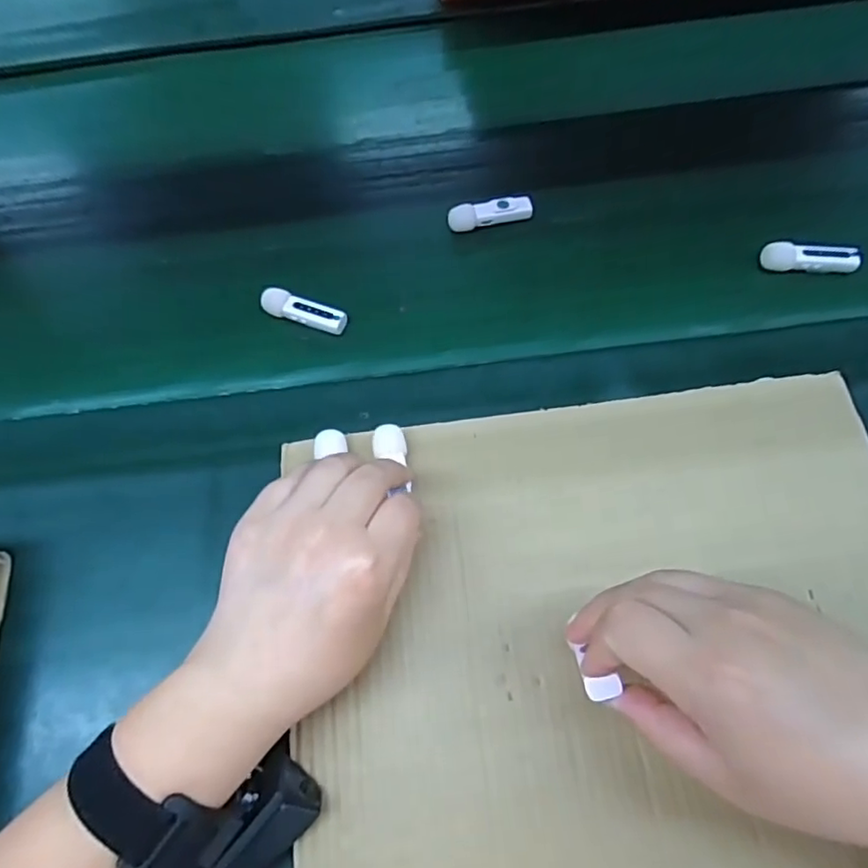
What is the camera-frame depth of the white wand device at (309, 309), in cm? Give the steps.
Edges: (260, 297), (346, 325)
Actual size across the view ≈ 6.7 cm
Apparent size = √((346 − 260)² + (325 − 297)²) = 90 px
Focal length ≈ 600 px
Distance = focal length × actual size / apparent size = 600 × 6.7 / 90 = 44.7 cm
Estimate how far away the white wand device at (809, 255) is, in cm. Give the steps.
Edges: (758, 256), (861, 259)
Actual size across the view ≈ 7.5 cm
Apparent size = √((861 − 758)² + (259 − 256)²) = 103 px
Distance = focal length × actual size / apparent size = 600 × 7.5 / 103 = 43.7 cm
